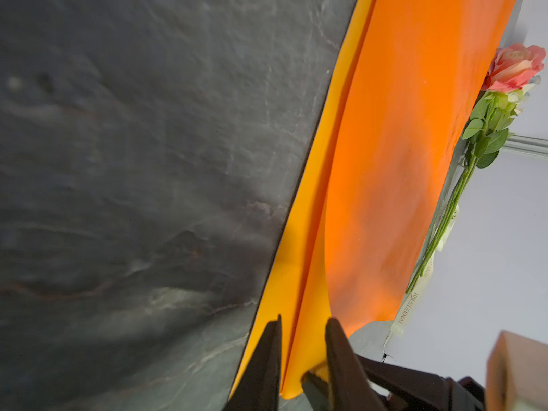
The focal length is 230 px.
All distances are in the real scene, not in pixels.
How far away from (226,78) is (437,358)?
85.2cm

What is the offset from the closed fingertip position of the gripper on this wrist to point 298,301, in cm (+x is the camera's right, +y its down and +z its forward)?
(0.5, 0.1, 3.6)

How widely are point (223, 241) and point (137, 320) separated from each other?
32 millimetres

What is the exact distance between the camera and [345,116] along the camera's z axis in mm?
101

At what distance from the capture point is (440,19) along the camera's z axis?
123mm

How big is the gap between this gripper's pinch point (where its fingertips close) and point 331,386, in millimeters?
22

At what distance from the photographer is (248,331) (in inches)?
4.50

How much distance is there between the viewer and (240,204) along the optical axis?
3.29 inches

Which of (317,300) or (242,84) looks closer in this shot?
(242,84)

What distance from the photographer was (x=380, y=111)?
115 mm

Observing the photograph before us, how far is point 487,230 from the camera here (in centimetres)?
60.7

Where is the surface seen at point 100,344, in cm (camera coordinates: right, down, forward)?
(-4.6, 3.5, 6.8)

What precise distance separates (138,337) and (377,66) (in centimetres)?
13.5

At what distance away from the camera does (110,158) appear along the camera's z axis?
54 mm

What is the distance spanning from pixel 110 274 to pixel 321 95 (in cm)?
8.8

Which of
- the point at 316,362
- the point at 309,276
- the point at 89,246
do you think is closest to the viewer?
the point at 89,246

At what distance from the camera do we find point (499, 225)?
59.4cm

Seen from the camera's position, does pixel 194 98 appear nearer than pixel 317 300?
Yes

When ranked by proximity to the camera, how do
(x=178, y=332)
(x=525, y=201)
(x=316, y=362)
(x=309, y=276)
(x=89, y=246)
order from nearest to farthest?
1. (x=89, y=246)
2. (x=178, y=332)
3. (x=309, y=276)
4. (x=316, y=362)
5. (x=525, y=201)

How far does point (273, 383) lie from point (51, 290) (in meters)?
0.062

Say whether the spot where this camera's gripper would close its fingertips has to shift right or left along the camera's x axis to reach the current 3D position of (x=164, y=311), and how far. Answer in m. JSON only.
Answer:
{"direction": "left", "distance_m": 0.043}

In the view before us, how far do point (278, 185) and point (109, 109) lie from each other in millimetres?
56

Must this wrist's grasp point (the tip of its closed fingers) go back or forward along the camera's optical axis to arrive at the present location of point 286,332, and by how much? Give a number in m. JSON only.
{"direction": "forward", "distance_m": 0.039}

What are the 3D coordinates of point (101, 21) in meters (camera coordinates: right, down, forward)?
(-0.032, -0.032, 0.046)

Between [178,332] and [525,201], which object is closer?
[178,332]

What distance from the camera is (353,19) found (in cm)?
8.7

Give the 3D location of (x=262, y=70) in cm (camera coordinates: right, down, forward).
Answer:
(-0.3, -3.9, 7.1)
